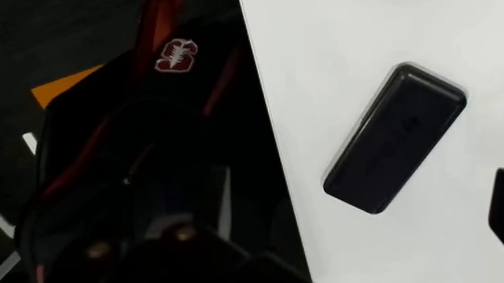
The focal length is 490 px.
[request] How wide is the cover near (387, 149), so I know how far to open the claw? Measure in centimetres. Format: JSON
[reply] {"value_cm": 8.9}
